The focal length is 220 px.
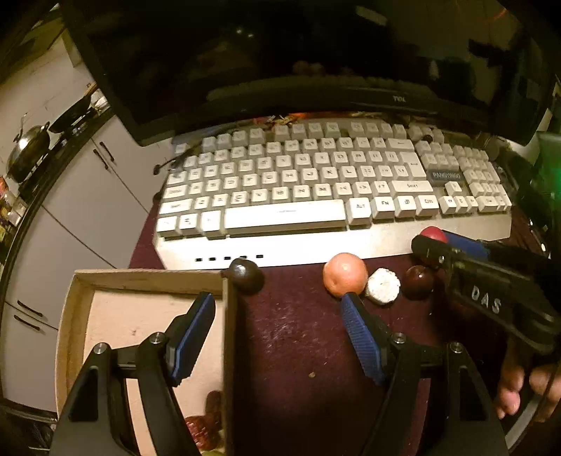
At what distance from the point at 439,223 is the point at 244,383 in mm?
229

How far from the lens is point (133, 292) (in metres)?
0.182

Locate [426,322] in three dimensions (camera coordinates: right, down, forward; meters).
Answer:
(0.120, 0.069, 0.134)

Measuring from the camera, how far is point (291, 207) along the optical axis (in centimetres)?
18.3

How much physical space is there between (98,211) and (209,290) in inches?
37.07

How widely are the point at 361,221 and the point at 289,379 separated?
140 millimetres

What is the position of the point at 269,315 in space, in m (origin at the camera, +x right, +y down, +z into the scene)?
(-0.007, 0.061, 0.162)

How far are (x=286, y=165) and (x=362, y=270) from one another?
0.395 ft

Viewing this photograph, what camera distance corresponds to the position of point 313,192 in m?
0.191

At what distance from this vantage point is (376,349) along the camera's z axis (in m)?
0.067

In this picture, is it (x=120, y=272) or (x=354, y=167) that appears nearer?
(x=120, y=272)

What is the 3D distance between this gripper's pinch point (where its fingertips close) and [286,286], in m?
0.043

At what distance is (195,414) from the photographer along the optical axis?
0.379 ft

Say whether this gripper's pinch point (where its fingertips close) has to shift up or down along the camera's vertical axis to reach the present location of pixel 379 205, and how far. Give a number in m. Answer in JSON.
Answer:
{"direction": "up", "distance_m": 0.063}

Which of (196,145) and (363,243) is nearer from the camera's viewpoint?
(363,243)

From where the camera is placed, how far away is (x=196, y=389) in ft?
0.420

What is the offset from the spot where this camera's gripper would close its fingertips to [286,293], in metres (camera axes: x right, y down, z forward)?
(0.007, 0.010, 0.039)

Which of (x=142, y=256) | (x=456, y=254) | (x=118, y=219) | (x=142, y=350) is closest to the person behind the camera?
(x=142, y=350)

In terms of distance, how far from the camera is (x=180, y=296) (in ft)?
0.572

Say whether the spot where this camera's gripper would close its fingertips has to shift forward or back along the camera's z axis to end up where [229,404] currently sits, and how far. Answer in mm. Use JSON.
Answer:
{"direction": "back", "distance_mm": 22}

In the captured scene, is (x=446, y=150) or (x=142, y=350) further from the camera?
(x=446, y=150)

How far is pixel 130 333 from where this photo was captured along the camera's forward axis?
15.7 centimetres

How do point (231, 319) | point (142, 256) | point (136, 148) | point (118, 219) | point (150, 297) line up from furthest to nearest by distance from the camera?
1. point (136, 148)
2. point (118, 219)
3. point (142, 256)
4. point (150, 297)
5. point (231, 319)

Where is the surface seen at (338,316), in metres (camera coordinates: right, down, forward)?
(0.046, 0.060, 0.152)

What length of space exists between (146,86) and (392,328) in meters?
0.349

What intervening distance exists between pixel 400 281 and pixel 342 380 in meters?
0.093

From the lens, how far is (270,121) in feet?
0.782
